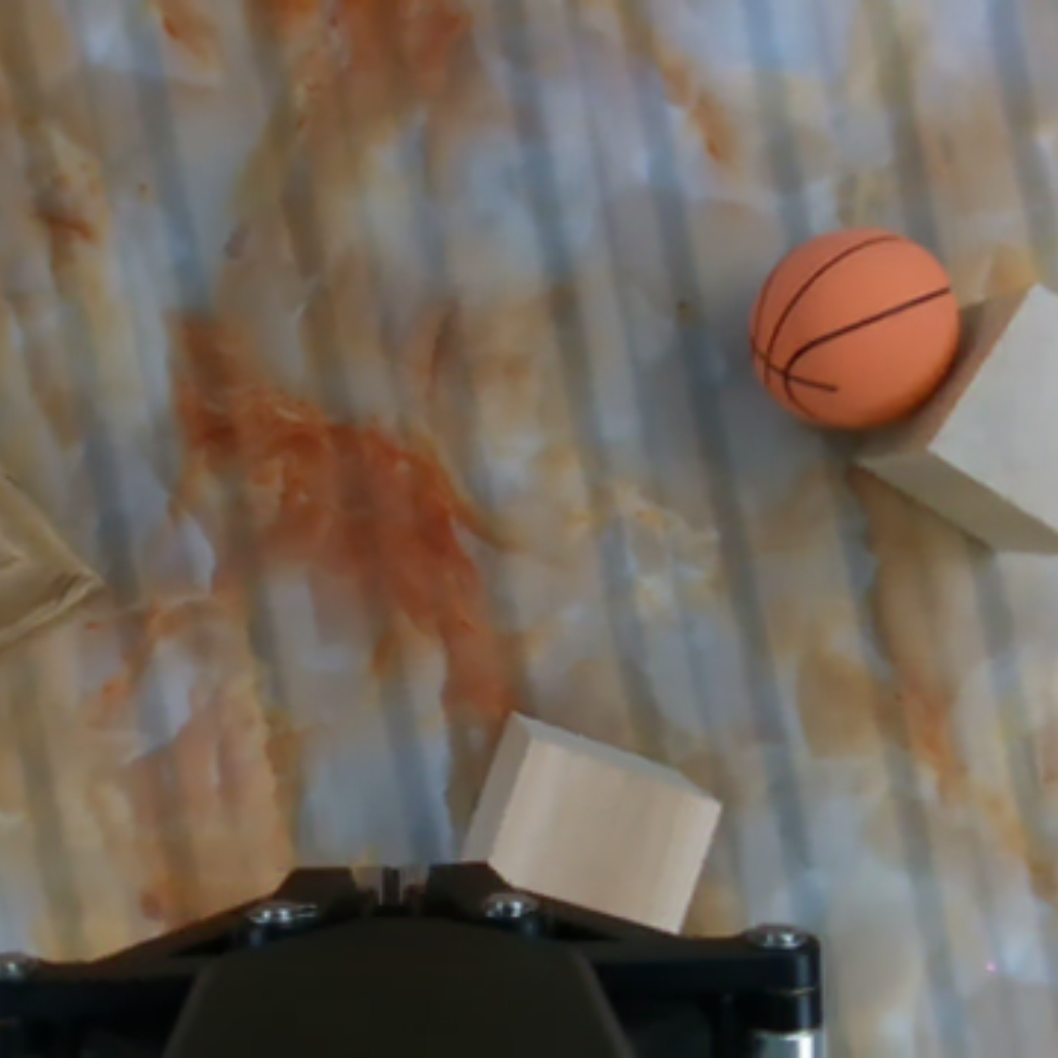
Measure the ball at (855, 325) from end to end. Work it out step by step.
Physical span ≈ 5.8 cm
Edge pixels: (855, 230), (855, 427)
Span in the image = 427 − 230 = 197 px
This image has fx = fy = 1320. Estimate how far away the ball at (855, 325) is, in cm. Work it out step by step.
Depth = focal length × physical span / span in the image = 1320 × 5.8 / 197 = 38.9 cm
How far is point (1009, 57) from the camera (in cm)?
44.2
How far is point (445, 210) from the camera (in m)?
0.441
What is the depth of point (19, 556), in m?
0.415
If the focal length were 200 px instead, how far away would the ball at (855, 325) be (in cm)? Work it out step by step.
Depth = focal length × physical span / span in the image = 200 × 5.8 / 197 = 5.9 cm
